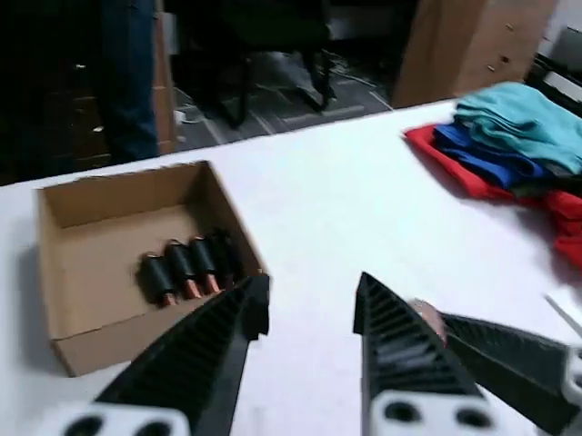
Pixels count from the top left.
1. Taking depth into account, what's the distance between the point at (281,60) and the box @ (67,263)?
Roughly 96 inches
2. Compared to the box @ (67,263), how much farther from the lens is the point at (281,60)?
Roughly 87 inches
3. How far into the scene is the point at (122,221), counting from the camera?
Roughly 16 inches
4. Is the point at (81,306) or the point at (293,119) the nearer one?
The point at (81,306)
